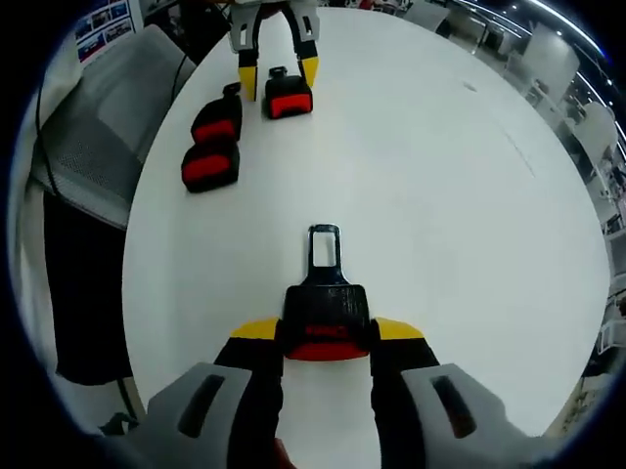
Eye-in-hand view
[request] What is the depth value of the point at (260, 335) in m? A rough figure will do.
[reply] Approximately 0.09m.
[request] So how far away from us is the point at (228, 131) in this picture in m? A rough figure will do.
[reply] Approximately 0.17m.
[request] checking depth order, the point at (272, 168) or the point at (369, 269) nearer the camera?
[reply] The point at (369, 269).
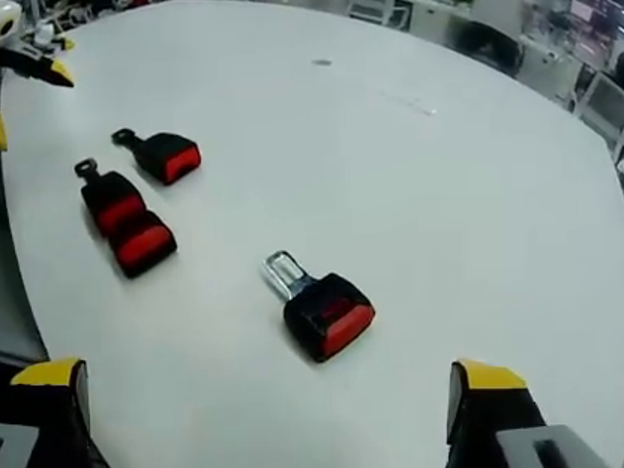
[request] What is the depth value of the point at (446, 144) in m? A rough figure will do.
[reply] Approximately 0.48m.
[request] So how far away from us is the point at (509, 296) in this picture in m? A rough figure will do.
[reply] Approximately 0.28m.
[request] checking depth order, the point at (102, 75) or the point at (464, 281) nearer the camera?
[reply] The point at (464, 281).
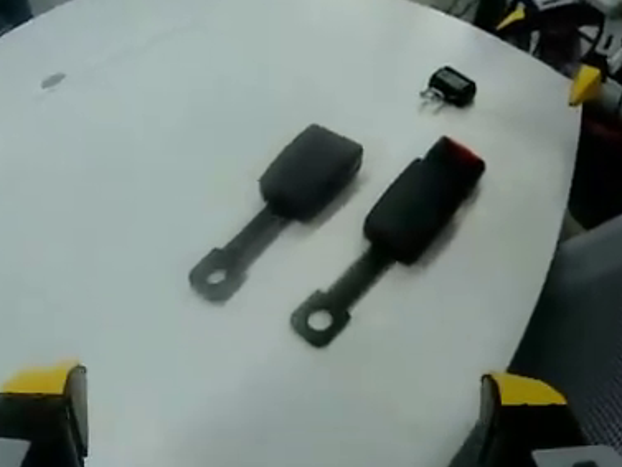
[request] What is the depth value of the point at (113, 78) in m? A rough figure will do.
[reply] Approximately 0.33m.
[request] So how far away from us is the point at (154, 339) in this picture in m? A rough figure will do.
[reply] Approximately 0.18m.
[request] checking depth order, the point at (512, 245) or the point at (414, 410) nearer the camera?
[reply] The point at (414, 410).
